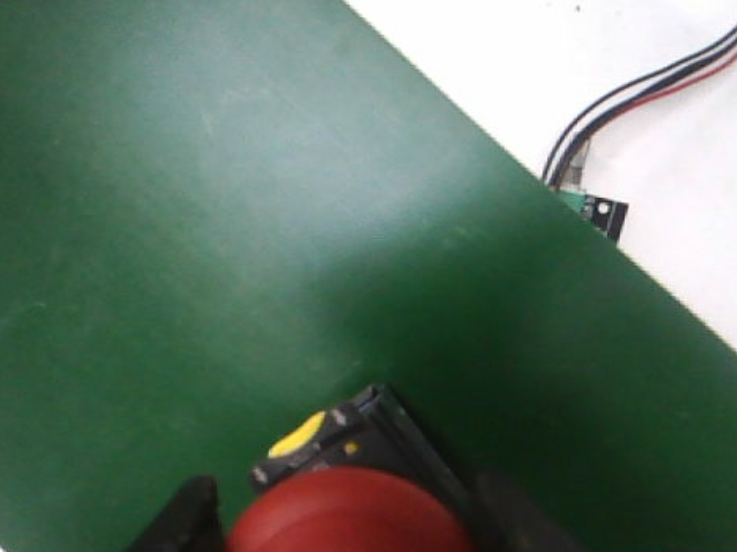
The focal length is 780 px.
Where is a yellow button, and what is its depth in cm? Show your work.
Pixel: (302, 435)
Opposite edges: (271, 458), (323, 419)
Size in the image = sqrt((323 - 271)^2 + (458 - 419)^2) = 65 px
Physical size: about 1.2 cm
Depth = focal length * physical size / size in the image = 780 * 1.2 / 65 = 14.4 cm
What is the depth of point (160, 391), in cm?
17.7
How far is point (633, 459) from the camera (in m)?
0.169
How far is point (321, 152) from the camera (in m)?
0.170
